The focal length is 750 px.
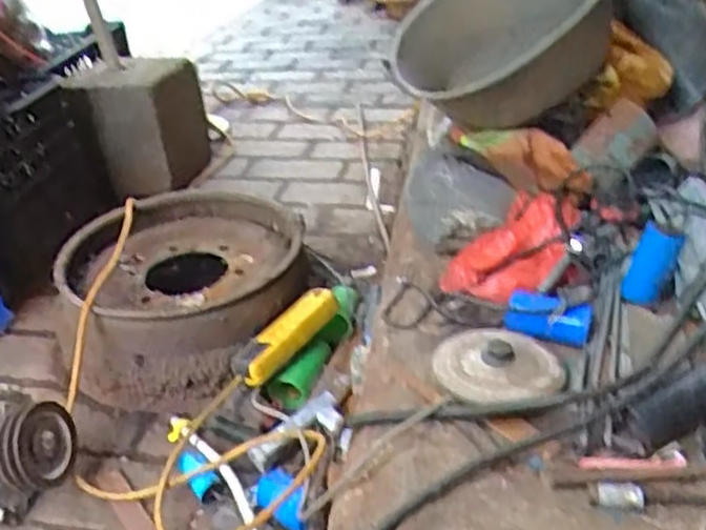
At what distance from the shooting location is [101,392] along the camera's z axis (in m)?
1.182

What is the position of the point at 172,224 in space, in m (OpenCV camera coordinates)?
(-0.365, -0.082, 1.514)

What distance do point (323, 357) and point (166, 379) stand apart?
24.5cm

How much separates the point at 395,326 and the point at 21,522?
1.855 ft

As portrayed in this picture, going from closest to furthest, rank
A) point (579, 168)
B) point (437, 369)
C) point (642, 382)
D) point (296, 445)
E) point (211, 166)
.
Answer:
point (642, 382) < point (437, 369) < point (296, 445) < point (579, 168) < point (211, 166)

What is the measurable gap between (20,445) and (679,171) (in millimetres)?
1003

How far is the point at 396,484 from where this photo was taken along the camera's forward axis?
0.793 metres

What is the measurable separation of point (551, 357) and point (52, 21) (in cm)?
215.7

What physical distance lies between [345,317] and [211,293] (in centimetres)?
22.5

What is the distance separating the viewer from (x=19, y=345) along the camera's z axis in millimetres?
1383

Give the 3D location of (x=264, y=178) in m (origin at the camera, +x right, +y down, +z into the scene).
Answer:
(-0.240, -0.234, 2.016)

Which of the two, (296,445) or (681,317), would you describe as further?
(296,445)

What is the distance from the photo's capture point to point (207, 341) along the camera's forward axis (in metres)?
1.128

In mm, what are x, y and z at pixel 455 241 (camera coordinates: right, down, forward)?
(148, -34, 1083)

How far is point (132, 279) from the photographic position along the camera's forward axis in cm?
133.6

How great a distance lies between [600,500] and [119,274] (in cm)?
92.7

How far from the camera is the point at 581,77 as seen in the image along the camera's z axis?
1122 millimetres

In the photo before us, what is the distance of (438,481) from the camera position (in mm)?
745

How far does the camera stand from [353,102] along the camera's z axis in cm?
260.6

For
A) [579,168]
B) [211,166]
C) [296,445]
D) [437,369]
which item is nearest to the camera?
[437,369]

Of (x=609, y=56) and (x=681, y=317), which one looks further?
(x=609, y=56)

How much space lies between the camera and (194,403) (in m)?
1.159

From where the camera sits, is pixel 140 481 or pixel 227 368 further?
pixel 227 368
